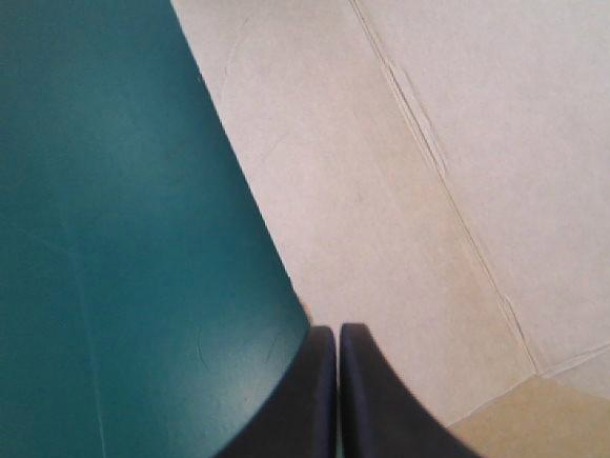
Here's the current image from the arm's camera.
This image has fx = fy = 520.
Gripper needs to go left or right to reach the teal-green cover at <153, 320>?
left
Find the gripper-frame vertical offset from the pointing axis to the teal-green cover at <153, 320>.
9.5 cm down
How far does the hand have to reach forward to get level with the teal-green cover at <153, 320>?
17.9 cm
